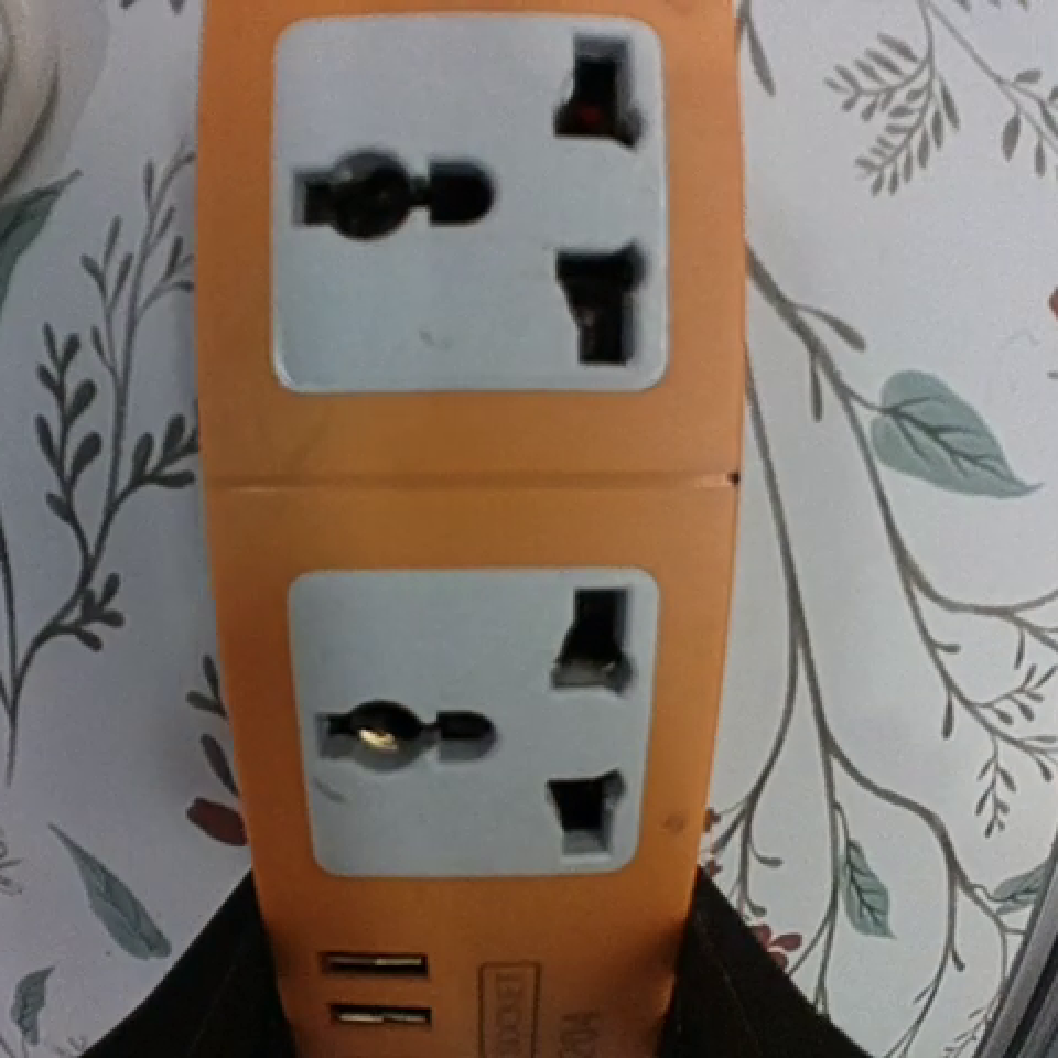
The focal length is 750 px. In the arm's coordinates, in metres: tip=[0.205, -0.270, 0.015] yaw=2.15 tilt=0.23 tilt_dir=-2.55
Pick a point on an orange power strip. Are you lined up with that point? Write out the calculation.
Orange power strip: pixel (428, 964)
Going straight down, the gripper lands at: (476, 906)
Offset right in the picture ~ -0.005 m
Offset up in the picture ~ 0.006 m (measured parallel to the ground, though from here the point appears below the landing spot)
Picture right, in the arm's axes = (cos(yaw), sin(yaw)) = (cos(2.15), sin(2.15)) = (-0.547, 0.837)
Picture up, in the arm's axes = (-sin(yaw), cos(yaw)) = (-0.837, -0.547)
Move = offset right * picture right + offset up * picture up = -0.005 * (-0.547, 0.837) + 0.006 * (-0.837, -0.547) = (-0.002, -0.007) m
New position = tip + move = (0.205, -0.270) + (-0.002, -0.007) = (0.203, -0.277) m
Distance to move = sqrt((-0.002)**2 + (-0.007)**2) = 0.007 m
Lined up (within 0.02 m)? 0.007 < 0.02, so yes
